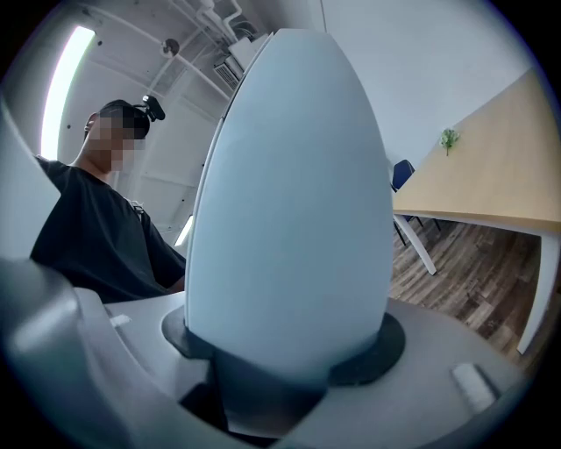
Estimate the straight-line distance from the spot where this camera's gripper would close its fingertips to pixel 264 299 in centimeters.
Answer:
5.5

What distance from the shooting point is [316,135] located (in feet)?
0.21

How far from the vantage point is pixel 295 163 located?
62mm

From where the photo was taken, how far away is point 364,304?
2.00 inches

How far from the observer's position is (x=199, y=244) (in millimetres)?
61

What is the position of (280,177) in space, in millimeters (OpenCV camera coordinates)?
(1, -22, 61)

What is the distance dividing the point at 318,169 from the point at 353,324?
3.05 inches

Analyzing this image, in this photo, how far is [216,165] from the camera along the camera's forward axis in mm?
67

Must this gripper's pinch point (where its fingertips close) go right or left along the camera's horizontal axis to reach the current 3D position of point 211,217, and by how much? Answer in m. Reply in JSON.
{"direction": "left", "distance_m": 0.027}

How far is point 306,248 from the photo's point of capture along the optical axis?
0.183ft

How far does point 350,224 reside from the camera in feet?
0.18

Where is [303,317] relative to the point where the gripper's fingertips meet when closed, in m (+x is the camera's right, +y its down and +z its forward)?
(0.018, -0.010, -0.054)

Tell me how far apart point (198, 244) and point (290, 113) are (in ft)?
0.30

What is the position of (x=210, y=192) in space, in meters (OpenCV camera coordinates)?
(-0.036, -0.016, 0.064)

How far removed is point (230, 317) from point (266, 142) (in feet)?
0.30

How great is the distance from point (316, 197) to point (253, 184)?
0.100 feet

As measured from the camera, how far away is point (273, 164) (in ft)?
0.20

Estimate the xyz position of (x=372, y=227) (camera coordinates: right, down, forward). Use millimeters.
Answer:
(43, 2, 55)

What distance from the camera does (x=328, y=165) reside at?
0.06 meters

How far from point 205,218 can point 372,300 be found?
93mm
